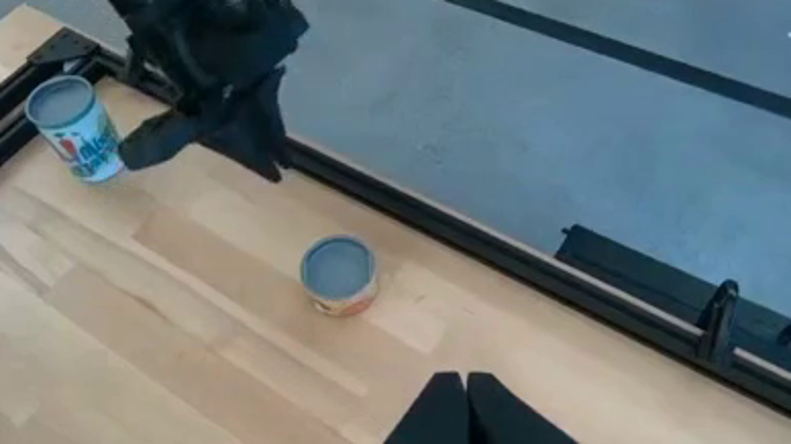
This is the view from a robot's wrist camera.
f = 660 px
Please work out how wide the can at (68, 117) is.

6.1 centimetres.

